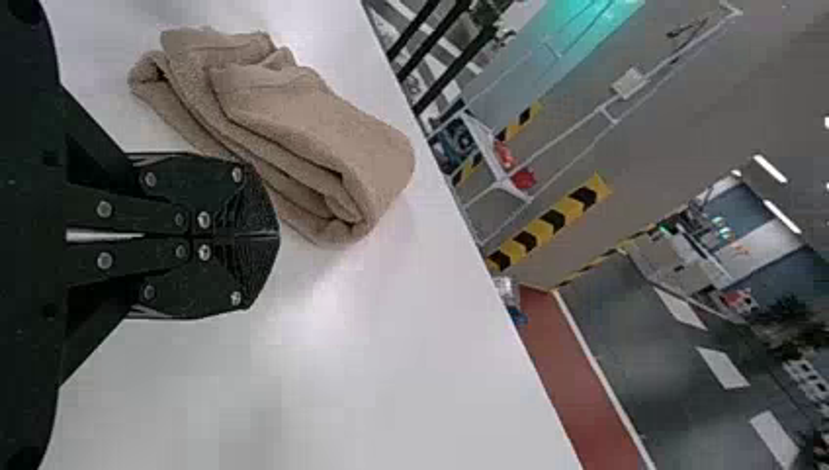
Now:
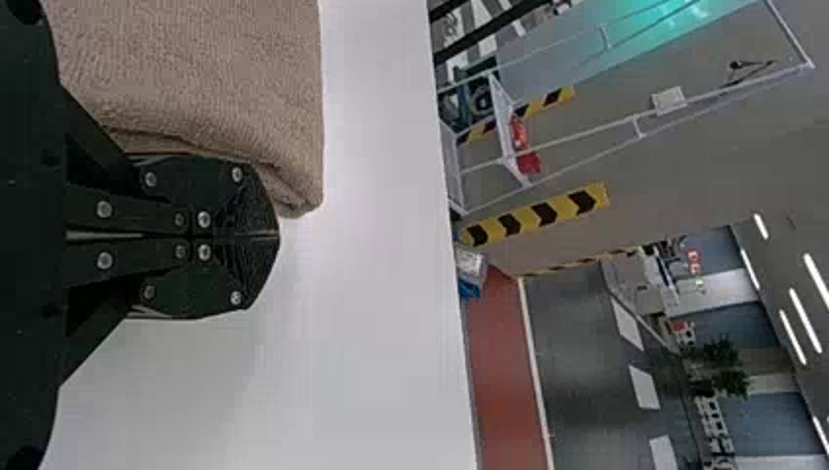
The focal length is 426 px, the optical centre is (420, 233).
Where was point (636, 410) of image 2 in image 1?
[723, 393]
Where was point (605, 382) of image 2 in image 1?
[680, 373]
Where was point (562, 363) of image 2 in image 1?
[626, 363]
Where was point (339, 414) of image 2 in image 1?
[419, 356]
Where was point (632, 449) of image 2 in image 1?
[736, 436]
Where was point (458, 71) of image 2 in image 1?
[433, 121]
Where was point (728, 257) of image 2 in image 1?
[755, 212]
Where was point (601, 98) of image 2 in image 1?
[568, 101]
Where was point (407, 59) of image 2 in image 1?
[388, 107]
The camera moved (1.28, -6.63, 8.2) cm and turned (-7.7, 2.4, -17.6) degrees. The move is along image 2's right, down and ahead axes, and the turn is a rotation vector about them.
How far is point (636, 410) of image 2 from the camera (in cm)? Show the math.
Match in image 1: (723, 393)
Lens distortion: small
With the camera's turn undone = (723, 393) rotated by (7.7, -2.4, 17.6) degrees = (634, 402)
Disparity in y = 402 - 410 = -8 px, too small to triangulate
Estimated depth ~ 528.9 cm
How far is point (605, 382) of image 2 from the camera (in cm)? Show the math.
Match in image 1: (680, 373)
Lens distortion: small
With the camera's turn undone = (680, 373) rotated by (7.7, -2.4, 17.6) degrees = (604, 374)
Disparity in y = 374 - 382 = -8 px, too small to triangulate
Estimated depth ~ 442.5 cm
